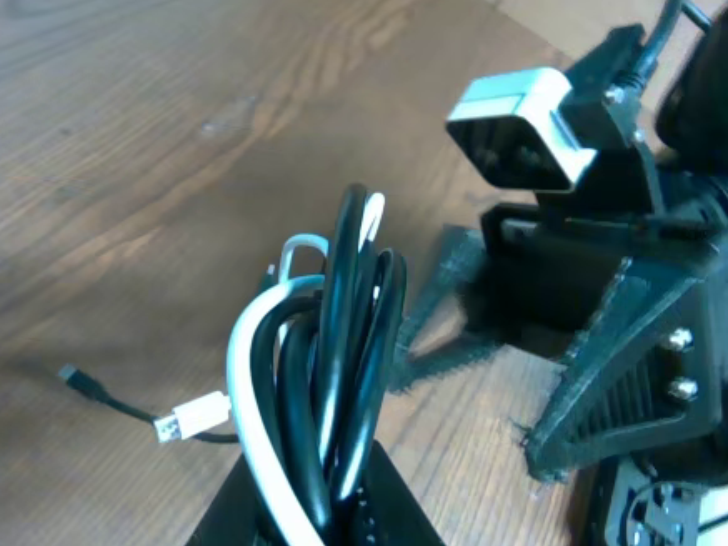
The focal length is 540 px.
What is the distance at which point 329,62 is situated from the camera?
605 mm

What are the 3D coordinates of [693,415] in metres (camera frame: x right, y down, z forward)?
(0.108, 0.047, 0.188)

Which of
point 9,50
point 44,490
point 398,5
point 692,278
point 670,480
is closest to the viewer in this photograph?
point 692,278

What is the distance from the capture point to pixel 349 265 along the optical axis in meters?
0.09

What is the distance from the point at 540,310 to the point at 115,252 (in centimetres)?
30.2

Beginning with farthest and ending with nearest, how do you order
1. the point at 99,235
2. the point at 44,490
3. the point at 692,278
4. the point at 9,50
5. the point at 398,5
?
the point at 398,5
the point at 9,50
the point at 99,235
the point at 44,490
the point at 692,278

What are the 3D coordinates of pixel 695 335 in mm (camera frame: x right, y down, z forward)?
(103, 19, 179)

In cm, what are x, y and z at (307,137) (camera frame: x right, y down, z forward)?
(-5.7, -13.4, 52.9)

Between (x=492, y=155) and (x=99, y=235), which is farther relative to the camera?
(x=99, y=235)

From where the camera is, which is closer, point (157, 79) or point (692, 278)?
point (692, 278)

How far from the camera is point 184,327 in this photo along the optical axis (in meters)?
0.38

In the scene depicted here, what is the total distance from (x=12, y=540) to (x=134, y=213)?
0.771ft

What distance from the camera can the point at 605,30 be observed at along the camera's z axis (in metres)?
0.77

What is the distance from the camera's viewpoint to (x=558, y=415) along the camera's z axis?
0.18 meters

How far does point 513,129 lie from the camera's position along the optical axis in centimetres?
18.7

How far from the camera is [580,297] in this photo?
0.712ft

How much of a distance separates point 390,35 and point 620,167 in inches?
21.72

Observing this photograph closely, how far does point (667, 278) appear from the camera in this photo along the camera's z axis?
17.5 centimetres

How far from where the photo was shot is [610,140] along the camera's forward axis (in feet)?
0.62

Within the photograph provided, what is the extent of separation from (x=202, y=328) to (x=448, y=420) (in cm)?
20.0

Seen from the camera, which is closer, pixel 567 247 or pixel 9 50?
pixel 567 247

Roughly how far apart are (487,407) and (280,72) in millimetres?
391

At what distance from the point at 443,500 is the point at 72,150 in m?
0.39
